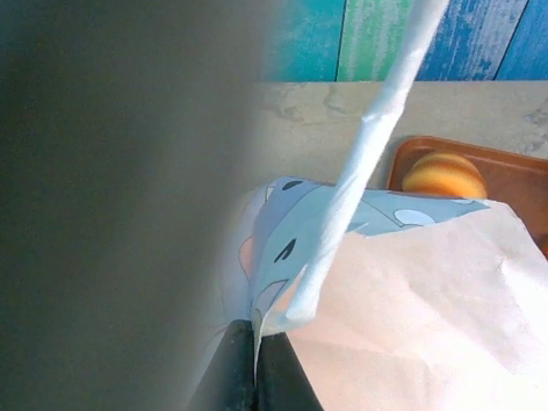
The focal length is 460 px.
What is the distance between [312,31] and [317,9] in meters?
0.027

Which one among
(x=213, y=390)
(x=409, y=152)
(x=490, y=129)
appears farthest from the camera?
(x=490, y=129)

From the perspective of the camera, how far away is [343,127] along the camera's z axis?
486 mm

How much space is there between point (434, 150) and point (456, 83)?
0.414 feet

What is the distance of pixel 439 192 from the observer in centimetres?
38.1

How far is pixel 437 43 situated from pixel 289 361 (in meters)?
0.519

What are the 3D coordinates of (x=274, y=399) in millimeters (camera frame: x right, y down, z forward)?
(0, 27, 64)

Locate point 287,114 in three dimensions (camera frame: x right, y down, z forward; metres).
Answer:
(0.014, -0.100, 0.496)

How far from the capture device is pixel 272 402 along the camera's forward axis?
0.063 m

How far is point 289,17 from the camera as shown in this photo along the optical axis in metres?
0.487

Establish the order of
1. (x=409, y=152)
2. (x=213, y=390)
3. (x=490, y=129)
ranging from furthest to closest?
(x=490, y=129)
(x=409, y=152)
(x=213, y=390)

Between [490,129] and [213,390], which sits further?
[490,129]

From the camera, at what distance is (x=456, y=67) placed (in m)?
0.538

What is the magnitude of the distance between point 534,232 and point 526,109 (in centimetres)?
16.9

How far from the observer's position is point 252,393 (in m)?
0.070

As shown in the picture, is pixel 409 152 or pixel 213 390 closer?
pixel 213 390

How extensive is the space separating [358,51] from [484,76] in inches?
6.28

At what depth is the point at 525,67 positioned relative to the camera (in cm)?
53.8

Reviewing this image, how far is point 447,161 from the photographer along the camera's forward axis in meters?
0.394

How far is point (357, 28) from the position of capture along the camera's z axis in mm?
498

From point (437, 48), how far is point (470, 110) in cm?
8.3

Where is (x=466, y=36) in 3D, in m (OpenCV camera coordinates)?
(0.215, -0.189, 0.507)
